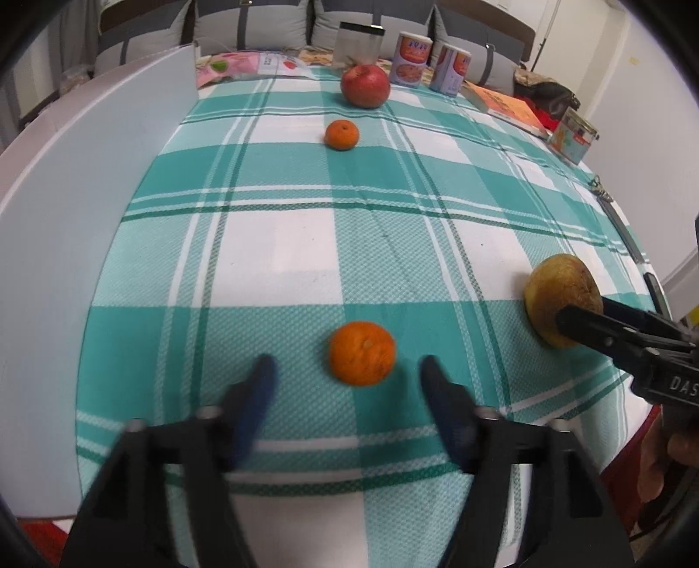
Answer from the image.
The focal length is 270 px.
The depth of the surface at (446, 106) exceeds that of the surface at (370, 469) by 0.275 m.
The depth of the surface at (489, 118) exceeds that of the surface at (501, 146) by 0.081 m.
The depth of the surface at (266, 64) exceeds that of the surface at (527, 298) by 0.166 m.
Looking through the camera, the surface at (175, 327) is about 0.128 m away.
A straight line from the surface at (175, 327) to the surface at (501, 146) would be 0.463 m long.
